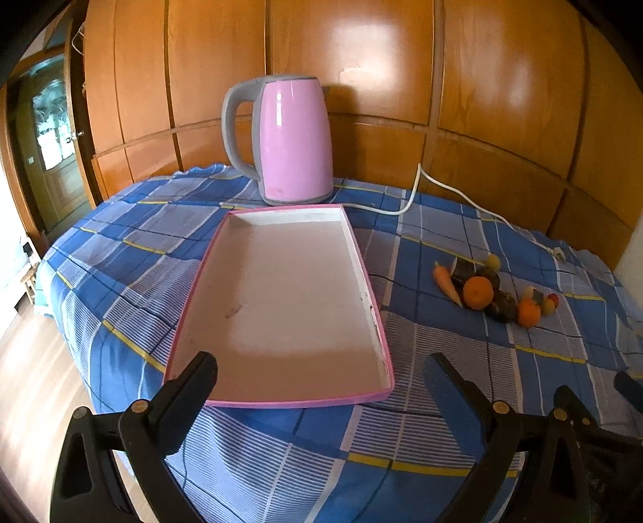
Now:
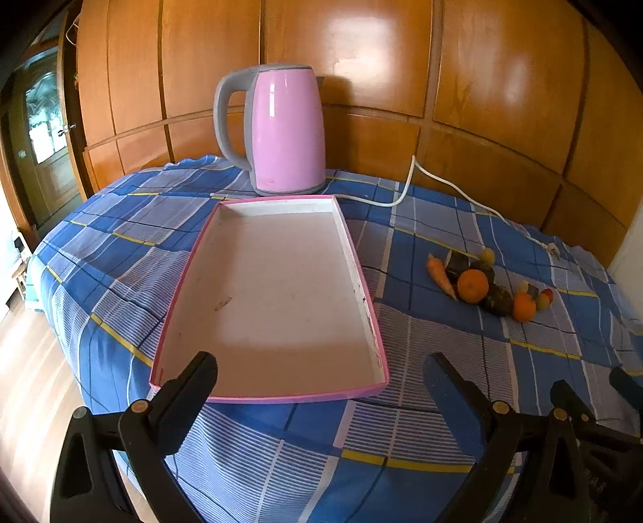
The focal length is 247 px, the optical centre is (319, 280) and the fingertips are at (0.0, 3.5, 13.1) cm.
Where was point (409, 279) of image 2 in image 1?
[416, 287]
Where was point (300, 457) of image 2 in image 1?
[308, 460]
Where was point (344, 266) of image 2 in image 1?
[352, 274]
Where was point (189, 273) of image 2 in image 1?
[200, 282]
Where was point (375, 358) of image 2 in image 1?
[381, 365]
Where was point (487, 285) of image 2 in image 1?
[492, 291]
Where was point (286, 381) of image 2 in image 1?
[295, 386]
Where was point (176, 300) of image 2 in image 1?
[188, 308]
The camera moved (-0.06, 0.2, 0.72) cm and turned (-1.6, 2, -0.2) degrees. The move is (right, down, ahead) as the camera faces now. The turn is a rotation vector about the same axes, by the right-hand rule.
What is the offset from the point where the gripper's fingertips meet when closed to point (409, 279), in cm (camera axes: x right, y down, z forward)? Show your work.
Match in image 1: (416, 287)
Lens distortion: small
With the camera's turn undone = (416, 287) rotated by (1.6, -2, 0.2) degrees = (406, 280)
Parallax in x = 406 − 409 = -3 px, too small to triangulate
Estimated depth ≈ 28.9 cm
Right of the camera ≈ 11.0 cm
Down from the camera ≈ -0.1 cm
From the fingertips = (right, down, depth) − fingertips = (11.0, -0.1, 28.9) − (0.0, 3.5, 13.1) = (11.0, -3.6, 15.8) cm
Between the fingers? no
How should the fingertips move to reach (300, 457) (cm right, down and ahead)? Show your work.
Match in image 1: (308, 460)
Lens distortion: too large to triangulate
Estimated depth ≈ 14.6 cm
Right of the camera ≈ -1.4 cm
Down from the camera ≈ 12.9 cm
From the fingertips = (right, down, depth) − fingertips = (-1.4, 12.9, 14.6) − (0.0, 3.5, 13.1) = (-1.4, 9.4, 1.5) cm
Between the fingers? no
